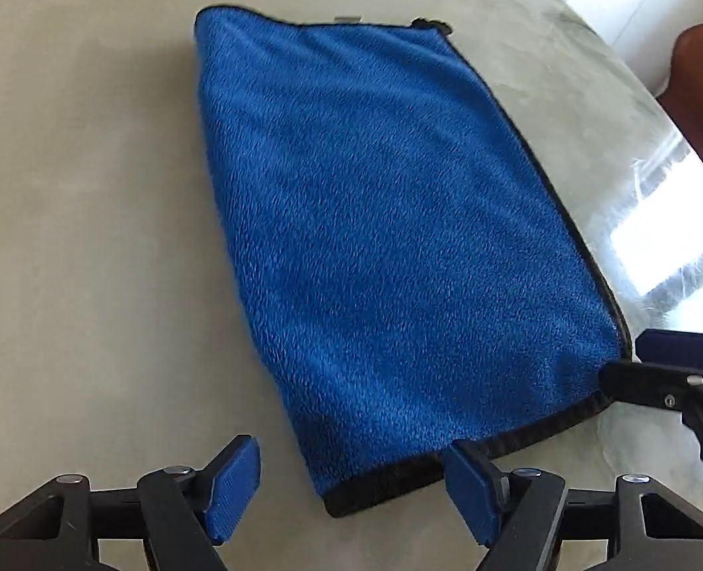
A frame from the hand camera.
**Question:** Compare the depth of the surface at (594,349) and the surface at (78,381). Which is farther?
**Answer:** surface at (594,349)

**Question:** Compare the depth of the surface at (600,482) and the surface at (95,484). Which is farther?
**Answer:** surface at (600,482)

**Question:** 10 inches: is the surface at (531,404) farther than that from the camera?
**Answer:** no

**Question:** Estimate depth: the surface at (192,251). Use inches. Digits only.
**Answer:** 8.4

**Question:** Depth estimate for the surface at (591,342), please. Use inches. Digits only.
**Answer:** 8.9

